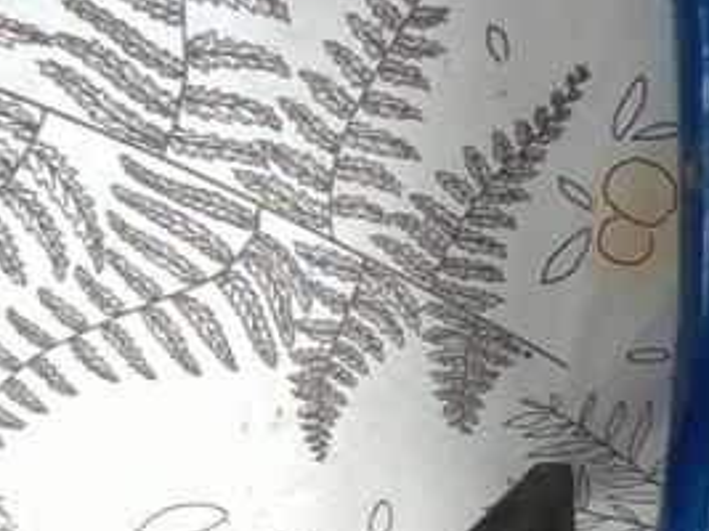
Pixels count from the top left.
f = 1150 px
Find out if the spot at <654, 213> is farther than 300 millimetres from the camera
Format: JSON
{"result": false}

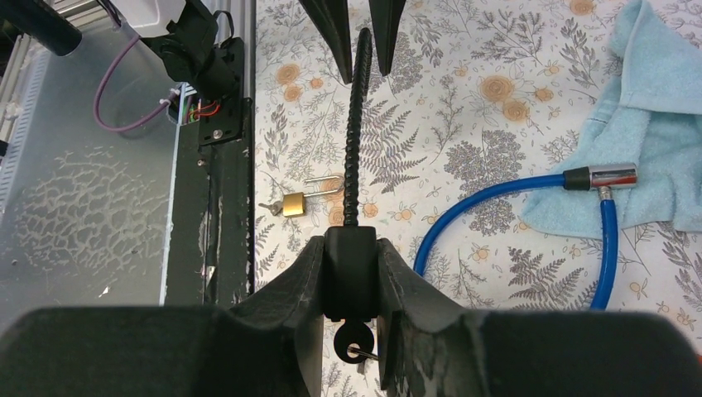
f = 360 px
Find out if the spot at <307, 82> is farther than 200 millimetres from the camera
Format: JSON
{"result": true}

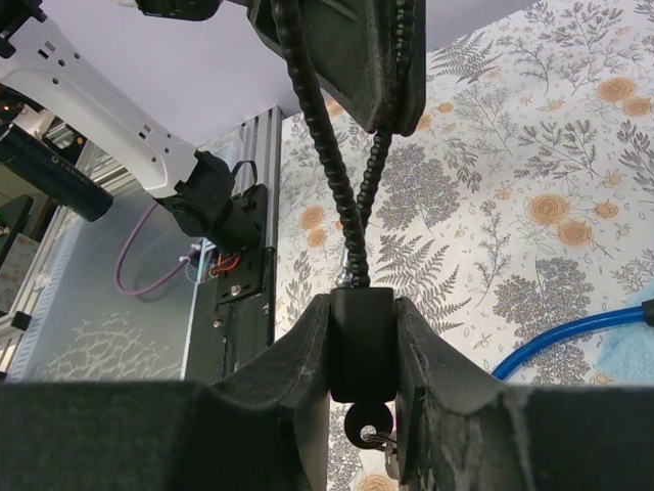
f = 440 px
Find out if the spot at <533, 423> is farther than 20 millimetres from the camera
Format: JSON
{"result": true}

